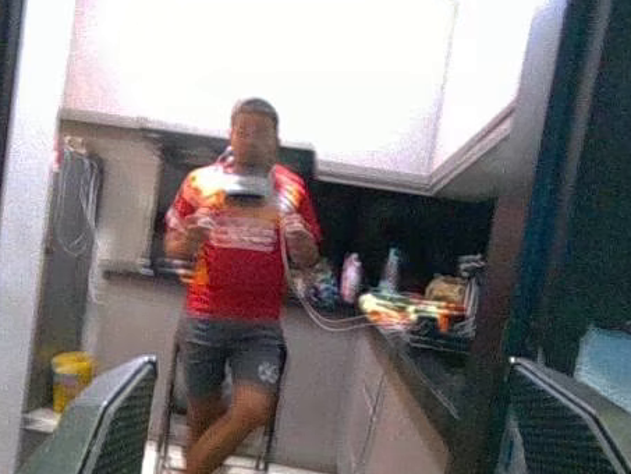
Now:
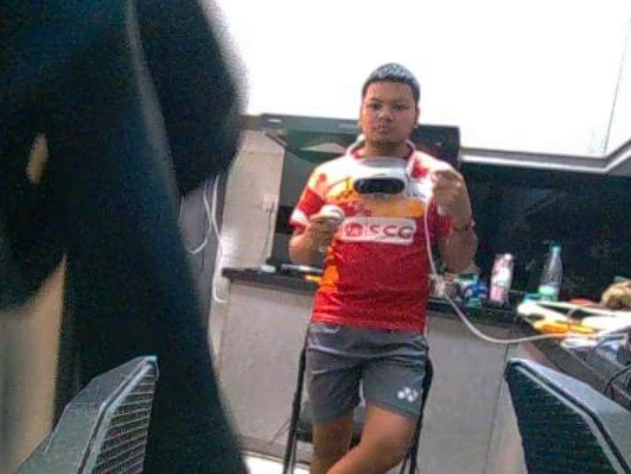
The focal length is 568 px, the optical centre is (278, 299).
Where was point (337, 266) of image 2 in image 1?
[208, 269]
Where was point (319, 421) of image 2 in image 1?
[192, 402]
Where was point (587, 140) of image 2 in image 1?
[415, 165]
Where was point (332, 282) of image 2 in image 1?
[203, 282]
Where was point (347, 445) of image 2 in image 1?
[216, 422]
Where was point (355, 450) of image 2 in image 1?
[223, 424]
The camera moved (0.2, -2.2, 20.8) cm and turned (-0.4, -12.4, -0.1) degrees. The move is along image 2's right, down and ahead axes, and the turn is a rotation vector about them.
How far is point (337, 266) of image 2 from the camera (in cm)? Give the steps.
Match in image 1: (208, 269)
Lens distortion: small
Corrected for the turn = (208, 269) rotated by (0.4, 12.4, 0.1) degrees = (331, 265)
Disparity in x = 331 − 337 = -6 px, too small to triangulate
Estimated depth ≈ 135.7 cm
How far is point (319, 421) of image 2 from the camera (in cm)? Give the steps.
Match in image 1: (192, 402)
Lens distortion: small
Corrected for the turn = (192, 402) rotated by (0.4, 12.4, 0.1) degrees = (315, 397)
Disparity in y = 397 − 421 = -24 px
Pixels from centre = 397 − 299 = 98 px
Depth = (focal length × move down − pixels from centre × move ahead) ÷ disparity = (568 × (-2.2) − 98 × 20.8) ÷ (-24) = (-1249.6 − 2038.4) ÷ (-24) = -3288 ÷ (-24) = 137.0 cm
